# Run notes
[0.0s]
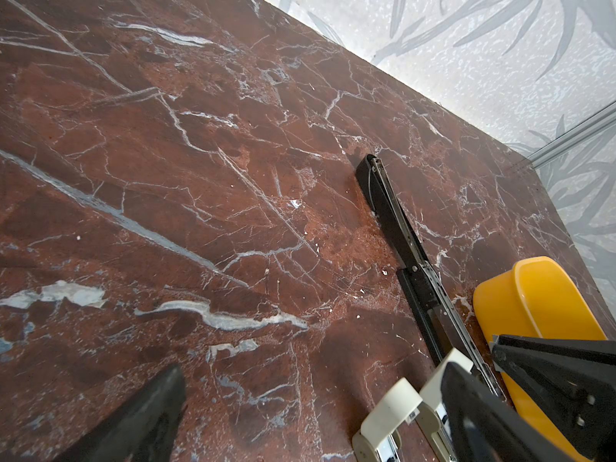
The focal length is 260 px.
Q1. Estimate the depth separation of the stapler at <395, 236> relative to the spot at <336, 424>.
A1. About 0.100 m

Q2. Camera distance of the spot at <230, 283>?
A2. About 0.210 m

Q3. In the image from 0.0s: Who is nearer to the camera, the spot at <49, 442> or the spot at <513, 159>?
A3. The spot at <49, 442>

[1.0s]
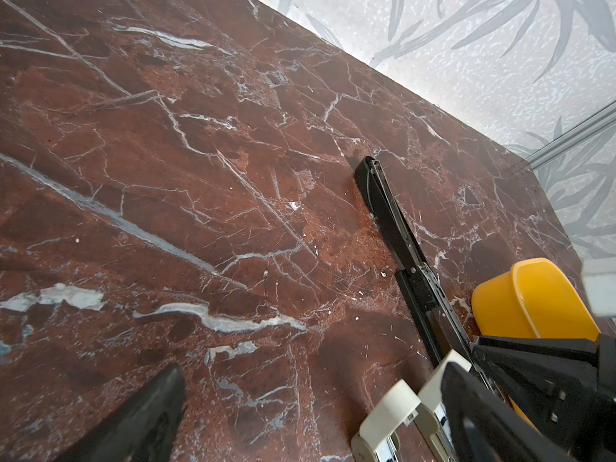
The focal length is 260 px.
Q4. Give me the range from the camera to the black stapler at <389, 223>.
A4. About 0.305 m

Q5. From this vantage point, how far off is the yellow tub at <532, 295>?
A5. About 0.384 m

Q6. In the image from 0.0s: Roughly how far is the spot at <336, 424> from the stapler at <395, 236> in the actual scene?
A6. About 0.186 m

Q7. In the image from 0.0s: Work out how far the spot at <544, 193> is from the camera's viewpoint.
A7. About 0.671 m

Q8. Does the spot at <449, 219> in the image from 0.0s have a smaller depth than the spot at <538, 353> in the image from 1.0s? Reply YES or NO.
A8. NO

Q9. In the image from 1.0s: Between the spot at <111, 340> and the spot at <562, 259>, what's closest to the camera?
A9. The spot at <111, 340>

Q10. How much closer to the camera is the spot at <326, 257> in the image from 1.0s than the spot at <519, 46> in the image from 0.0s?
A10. 0.262 m

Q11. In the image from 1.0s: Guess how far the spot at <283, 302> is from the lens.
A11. About 0.225 m

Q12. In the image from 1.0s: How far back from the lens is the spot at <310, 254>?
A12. About 0.258 m

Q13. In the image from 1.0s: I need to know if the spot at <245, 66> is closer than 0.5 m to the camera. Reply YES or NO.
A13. YES

